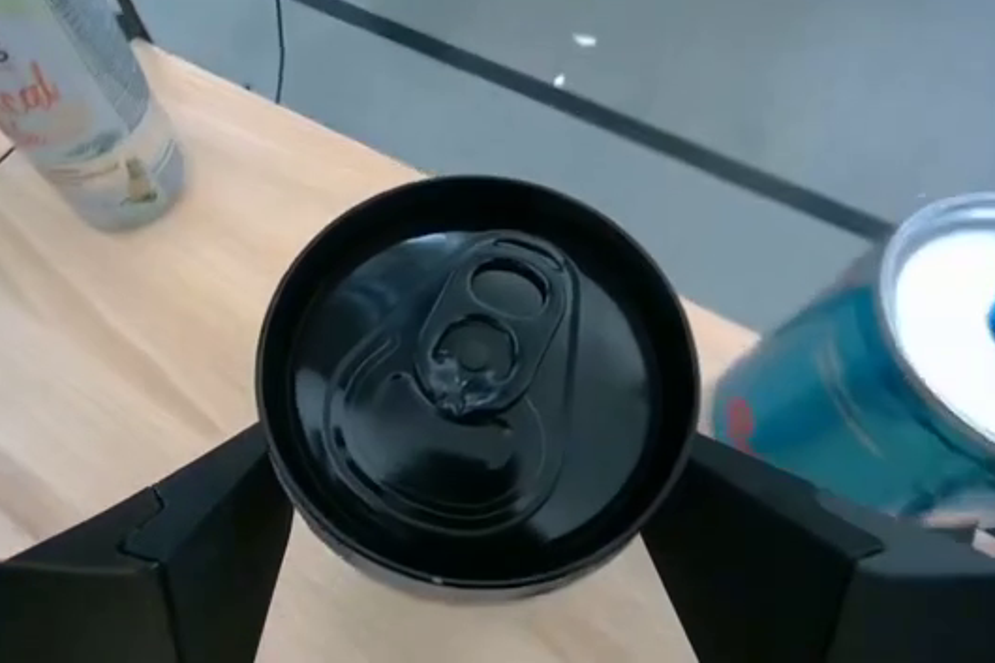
### Which way do you tap the blue can located at <915, 354>, right or left in this view, to open the gap between it and the black lid located at <475, 370>? Format: JSON
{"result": "right"}

### Is it false or true that the black lid located at <475, 370> lies on the side of the blue can located at <915, 354> opposite the left? Format: JSON
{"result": "false"}

